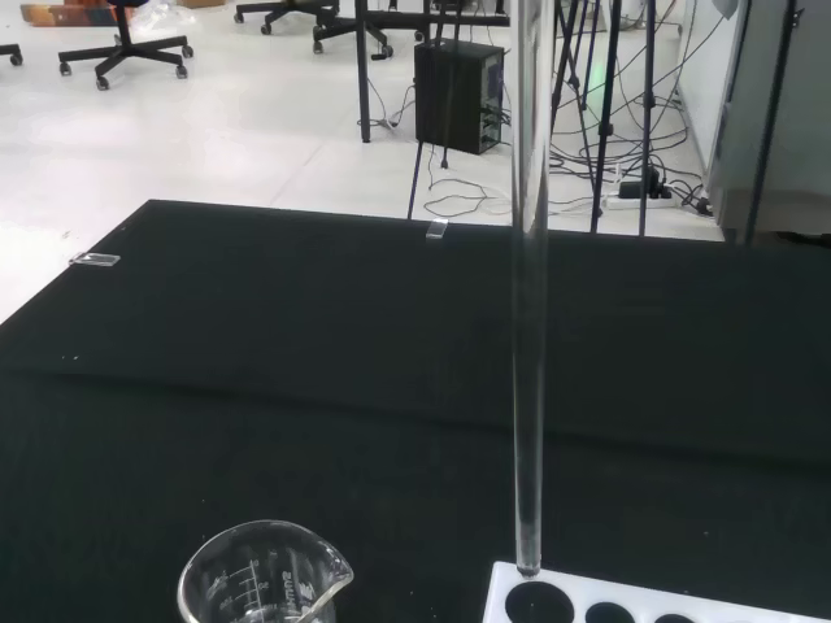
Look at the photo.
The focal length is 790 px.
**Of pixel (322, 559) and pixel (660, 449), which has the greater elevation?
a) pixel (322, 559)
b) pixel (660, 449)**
a

